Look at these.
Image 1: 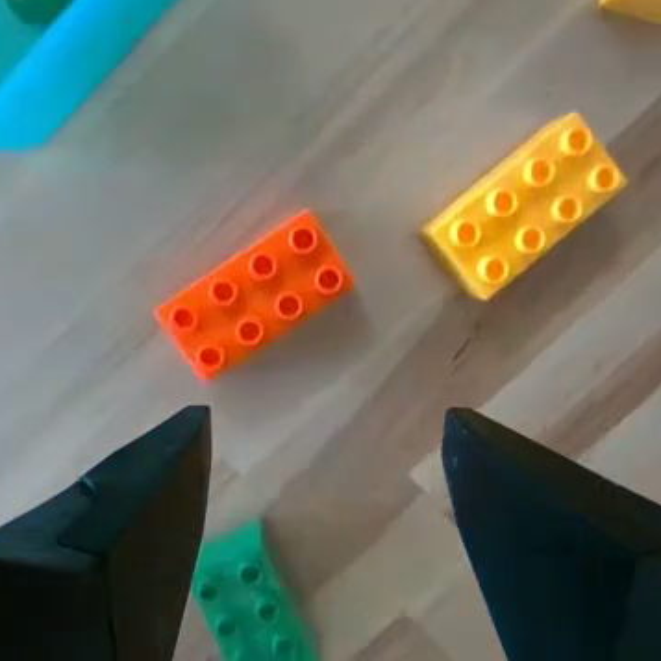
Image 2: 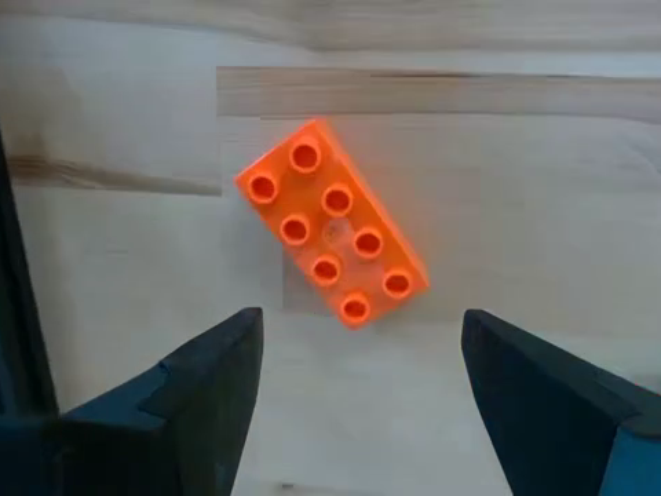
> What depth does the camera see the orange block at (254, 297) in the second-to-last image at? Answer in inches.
8.1
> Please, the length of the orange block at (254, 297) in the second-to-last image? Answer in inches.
2.5
